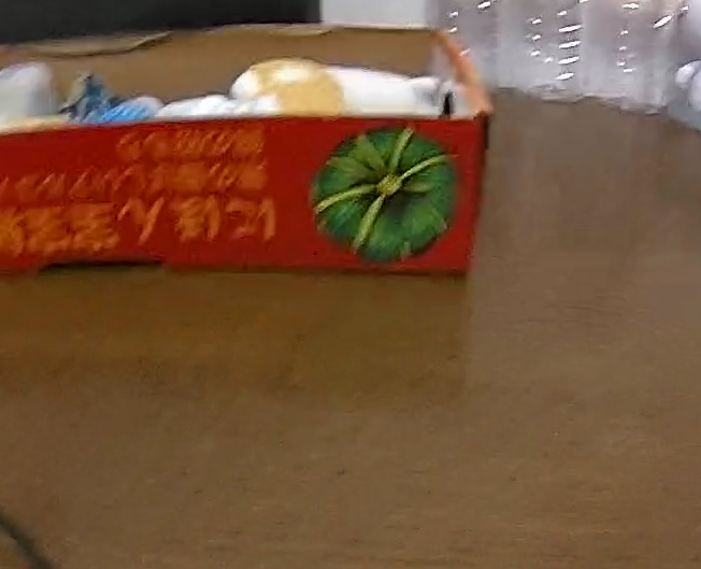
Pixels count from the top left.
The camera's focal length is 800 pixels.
From the camera's point of view, which is nearer: the spot at pixel (187, 373) or the spot at pixel (375, 465)?
(a) the spot at pixel (187, 373)
(b) the spot at pixel (375, 465)
Answer: b
Checking: how far is the spot at pixel (34, 214) from my camera right now?
(a) 33 centimeters
(b) 18 centimeters
Answer: a
Could you estimate how far the spot at pixel (649, 454) is from the camera?
(a) 16 centimeters
(b) 24 centimeters
Answer: b
